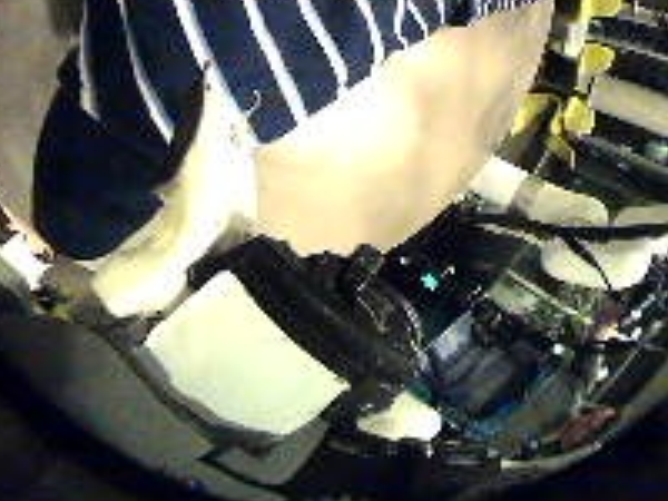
### Which is the more distant of point [522, 65] and point [485, 198]? Tell me briefly.
Point [485, 198], I'd say.

### I need to know: is point [516, 252] nearer the camera than point [325, 11] is? Return a boolean.
False

### For this image, determine the depth of point [489, 198]. Tell me briefly.
Point [489, 198] sits about 20.2 inches away.

### Could you work out the distance between point [489, 198] and point [516, 252]? Tell me briefly.
Best guess: 5.3 inches.

### How far away does point [495, 71] sit from the point where this was shot? Tell me briefly.
Roughly 9.7 inches.

